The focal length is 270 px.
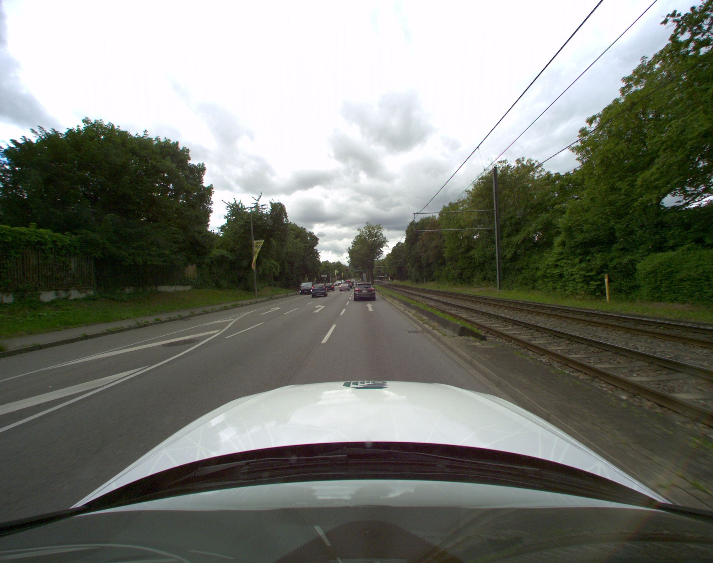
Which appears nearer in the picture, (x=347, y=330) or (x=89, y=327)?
(x=347, y=330)

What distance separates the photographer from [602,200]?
15406 millimetres

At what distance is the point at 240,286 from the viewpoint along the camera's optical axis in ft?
109

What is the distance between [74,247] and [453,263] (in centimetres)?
3708

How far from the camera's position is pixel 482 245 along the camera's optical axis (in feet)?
91.0

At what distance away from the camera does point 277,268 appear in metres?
45.2

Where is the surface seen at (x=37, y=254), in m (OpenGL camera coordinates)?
(-15.01, 1.18, -12.35)

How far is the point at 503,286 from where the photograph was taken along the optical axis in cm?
2574

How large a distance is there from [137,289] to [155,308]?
4.05 metres

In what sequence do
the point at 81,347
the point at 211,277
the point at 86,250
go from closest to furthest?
1. the point at 81,347
2. the point at 86,250
3. the point at 211,277

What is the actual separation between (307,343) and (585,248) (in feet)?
58.7

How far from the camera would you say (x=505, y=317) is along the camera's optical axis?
10.2 metres

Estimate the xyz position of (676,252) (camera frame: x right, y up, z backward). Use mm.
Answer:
(12694, 1095, -10754)

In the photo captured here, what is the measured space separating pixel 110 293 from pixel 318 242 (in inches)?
1879

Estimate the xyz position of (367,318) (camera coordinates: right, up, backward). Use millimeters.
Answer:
(247, -1608, -11313)

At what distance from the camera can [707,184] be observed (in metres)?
13.7

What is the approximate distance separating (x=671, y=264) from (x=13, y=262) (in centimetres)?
2709

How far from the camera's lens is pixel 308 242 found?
57.0 meters

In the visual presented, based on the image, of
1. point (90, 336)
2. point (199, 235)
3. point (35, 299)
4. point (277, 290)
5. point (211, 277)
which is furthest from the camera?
point (277, 290)

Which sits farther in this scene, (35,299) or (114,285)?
(114,285)

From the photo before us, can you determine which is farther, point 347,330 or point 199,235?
point 199,235

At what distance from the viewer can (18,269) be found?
11656mm

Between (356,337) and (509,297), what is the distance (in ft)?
51.8
